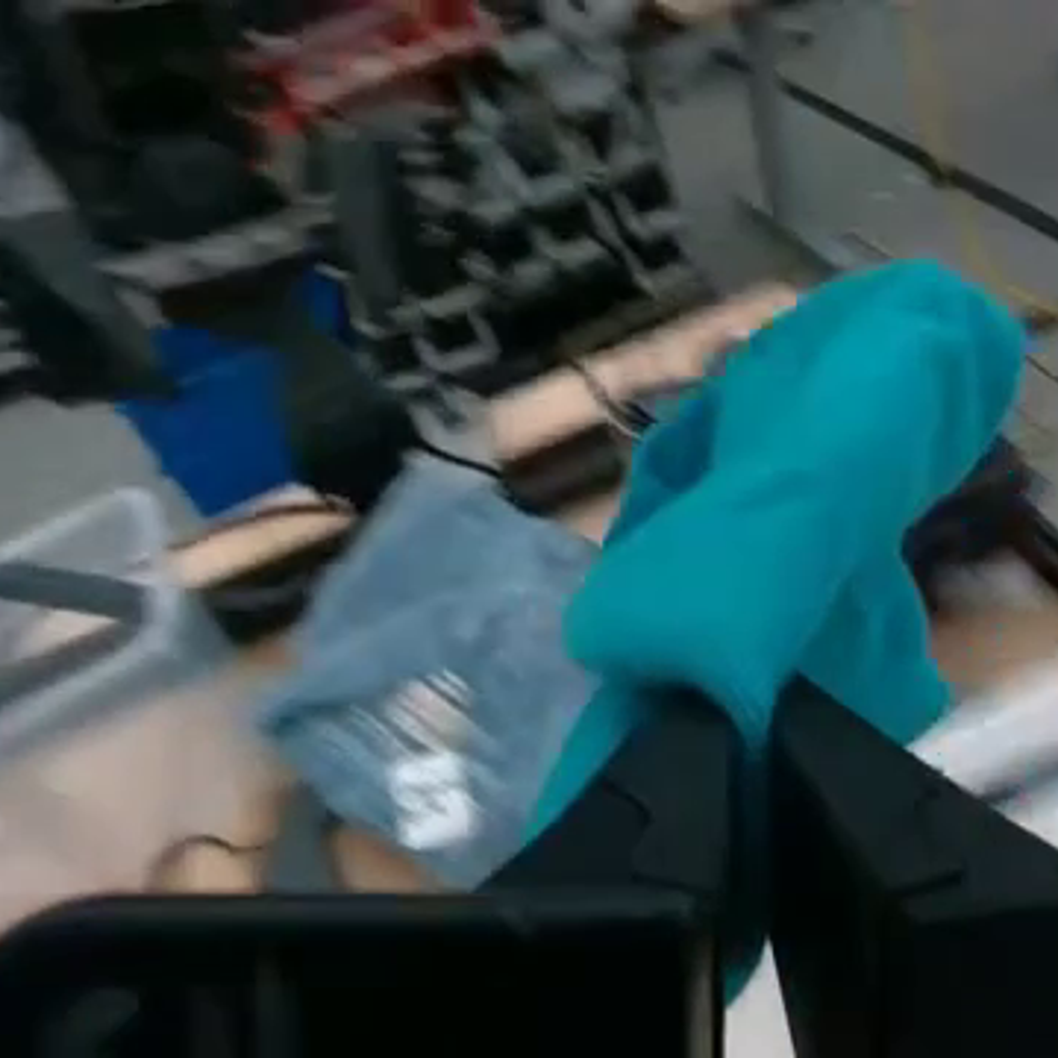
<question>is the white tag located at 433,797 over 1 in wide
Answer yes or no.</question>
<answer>yes</answer>
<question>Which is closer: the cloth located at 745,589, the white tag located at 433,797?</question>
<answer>the cloth</answer>
